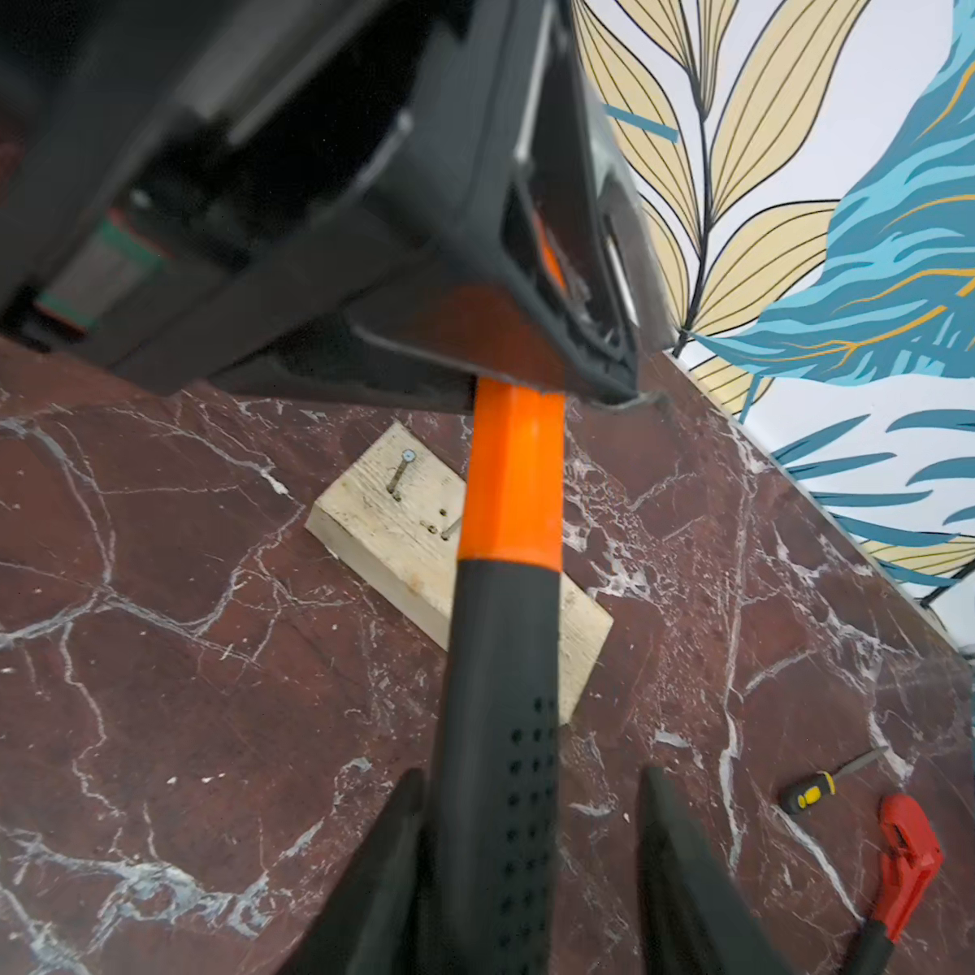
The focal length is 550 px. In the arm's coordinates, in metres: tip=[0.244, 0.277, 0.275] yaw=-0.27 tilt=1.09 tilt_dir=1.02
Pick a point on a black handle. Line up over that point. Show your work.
Black handle: at (505, 717)
Spot straight below the gripper: (535, 792)
Offset right in the image ~ -0.014 m
Offset up in the image ~ 0.008 m
Image right, in the arm's axes = (cos(yaw), sin(yaw)) = (cos(-0.27), sin(-0.27)) = (0.964, -0.267)
Image up, in the arm's axes = (-sin(yaw), cos(yaw)) = (0.267, 0.964)
Move = offset right * image right + offset up * image up = -0.014 * (0.964, -0.267) + 0.008 * (0.267, 0.964) = (-0.011, 0.011) m
New position = tip + move = (0.244, 0.277) + (-0.011, 0.011) = (0.233, 0.288) m
Length of the move = sqrt((-0.011)**2 + 0.011**2) = 0.016 m
Lined up to begin with (within 0.02 m)? 0.016 < 0.02, so yes
